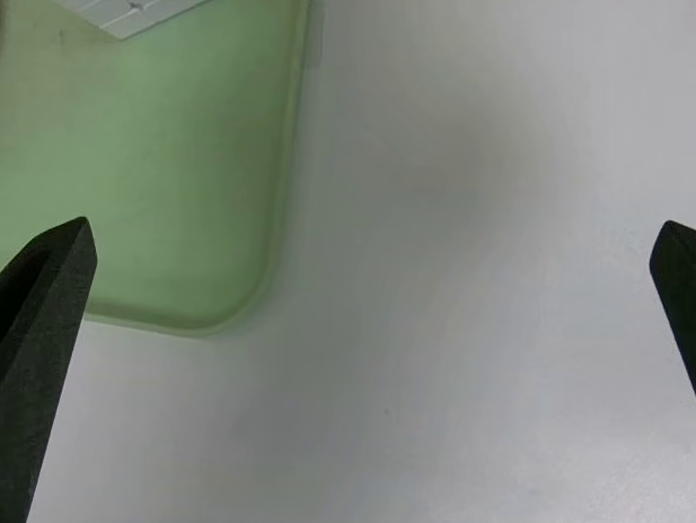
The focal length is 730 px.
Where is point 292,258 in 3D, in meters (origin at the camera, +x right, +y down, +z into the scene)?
(-0.022, -0.001, 0.287)

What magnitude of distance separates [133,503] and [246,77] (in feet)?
0.59

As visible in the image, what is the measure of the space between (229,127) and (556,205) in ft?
0.42

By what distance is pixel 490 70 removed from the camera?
274 mm

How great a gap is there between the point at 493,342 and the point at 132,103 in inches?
6.82

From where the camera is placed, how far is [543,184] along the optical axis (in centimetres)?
26.9

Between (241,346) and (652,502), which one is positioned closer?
(652,502)

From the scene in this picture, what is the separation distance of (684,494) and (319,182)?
0.17 m

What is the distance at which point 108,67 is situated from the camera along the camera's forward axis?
301 mm

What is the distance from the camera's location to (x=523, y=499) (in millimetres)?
269

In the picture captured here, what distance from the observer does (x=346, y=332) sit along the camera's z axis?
283 mm

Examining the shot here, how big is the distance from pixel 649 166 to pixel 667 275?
0.16 metres

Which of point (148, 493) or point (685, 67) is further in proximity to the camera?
point (148, 493)

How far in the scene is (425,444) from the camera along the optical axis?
0.907ft

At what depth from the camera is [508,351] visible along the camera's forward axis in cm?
27.1

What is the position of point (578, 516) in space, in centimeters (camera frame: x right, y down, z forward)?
(8.3, 9.2, 26.6)

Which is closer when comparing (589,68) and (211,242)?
(589,68)

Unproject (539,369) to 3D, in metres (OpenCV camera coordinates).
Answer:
(0.069, 0.039, 0.269)

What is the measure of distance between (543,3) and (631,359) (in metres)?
0.13

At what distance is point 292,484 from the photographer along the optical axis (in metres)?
0.29

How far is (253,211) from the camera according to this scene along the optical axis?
28.9cm
